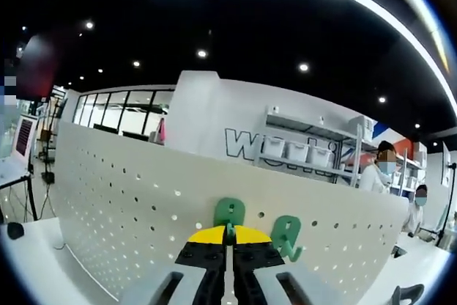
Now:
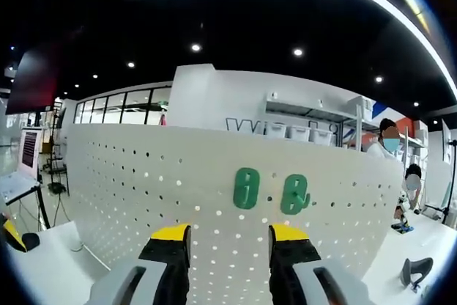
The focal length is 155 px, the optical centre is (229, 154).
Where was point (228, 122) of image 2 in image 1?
[226, 133]
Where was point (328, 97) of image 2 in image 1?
[330, 115]
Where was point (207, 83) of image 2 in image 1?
[210, 92]
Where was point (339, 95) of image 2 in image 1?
[341, 114]
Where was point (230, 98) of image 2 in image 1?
[231, 108]
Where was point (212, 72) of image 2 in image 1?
[215, 81]
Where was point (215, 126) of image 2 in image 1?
[213, 137]
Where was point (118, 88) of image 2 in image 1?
[122, 85]
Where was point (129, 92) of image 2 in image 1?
[132, 91]
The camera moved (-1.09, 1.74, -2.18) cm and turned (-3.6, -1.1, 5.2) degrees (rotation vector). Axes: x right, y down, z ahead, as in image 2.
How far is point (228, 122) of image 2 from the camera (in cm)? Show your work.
Same point in image 1: (226, 133)
Lens distortion: small
Corrected for the turn = (226, 133) rotated by (3.6, 1.1, -5.2) degrees = (227, 123)
Shift in x = 227 − 228 = -1 px, too small to triangulate
Estimated depth ≈ 261.2 cm
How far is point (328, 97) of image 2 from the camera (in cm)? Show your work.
Same point in image 1: (330, 115)
Lens distortion: too large to triangulate
Estimated depth ≈ 230.8 cm
